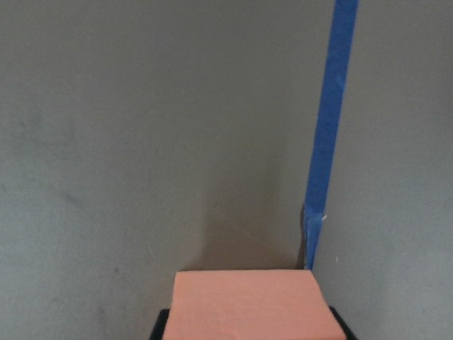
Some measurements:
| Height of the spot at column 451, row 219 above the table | 0.0 in |
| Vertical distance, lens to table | 6.3 in |
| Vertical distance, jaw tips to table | 0.7 in |
